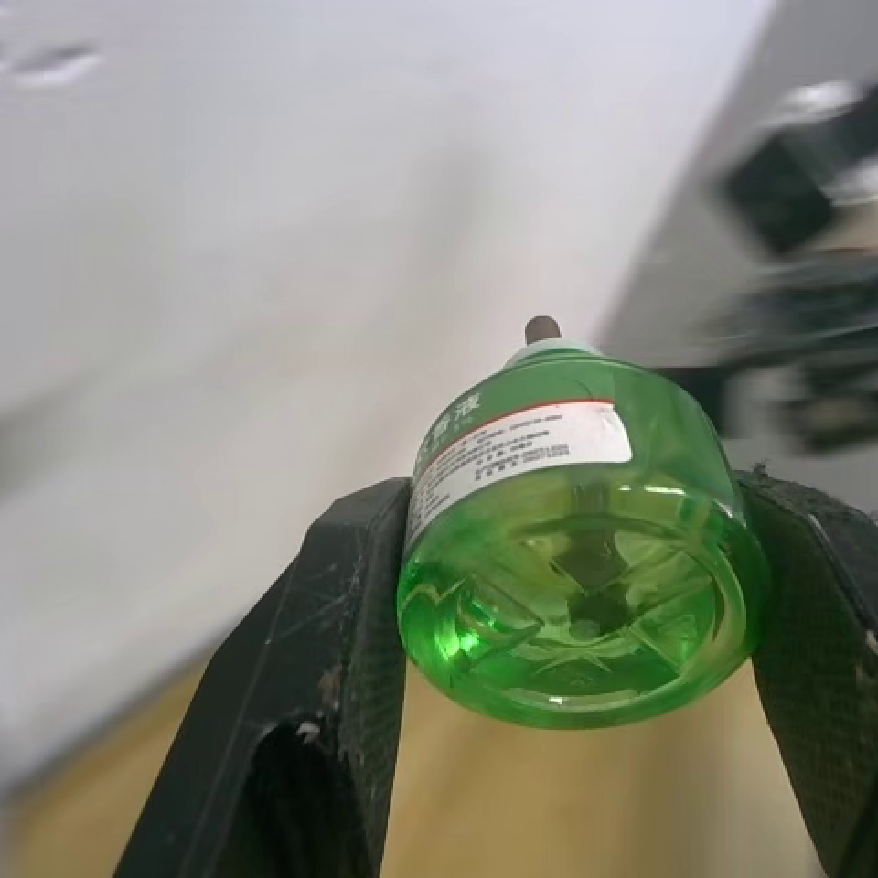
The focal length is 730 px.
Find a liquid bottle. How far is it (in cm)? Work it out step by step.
Location: (582, 586)
Edges: (415, 465), (756, 641)
Apparent size = √((756 - 415)² + (641 - 465)²) = 384 px
Actual size ≈ 4.5 cm
Distance from the camera = focal length × actual size / apparent size = 730 × 4.5 / 384 = 8.6 cm
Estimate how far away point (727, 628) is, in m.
0.082
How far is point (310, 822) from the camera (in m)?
0.060
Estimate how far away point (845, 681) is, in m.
0.064
